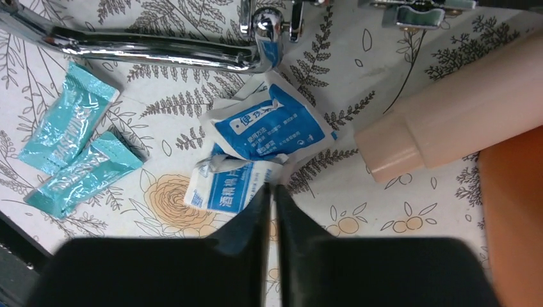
Question: What's the horizontal offset of the peach-coloured tube at column 479, row 107 from the tool tip in this view? Roughly is fine. Reply in plain English.
Answer: The left-right offset of the peach-coloured tube at column 479, row 107 with respect to the end effector is 74 mm right.

Question: Left of the end effector or right of it, where's the teal packet at column 59, row 139? Reply in plain English.
Answer: In this image, the teal packet at column 59, row 139 sits on the gripper's left.

Question: What is the depth gap between the gripper fingertips and the teal packet at column 59, row 139, along the approach direction only? Roughly is fine. Reply in plain English.
Answer: The along-axis distance from the fingertips to the teal packet at column 59, row 139 works out to 17 mm.

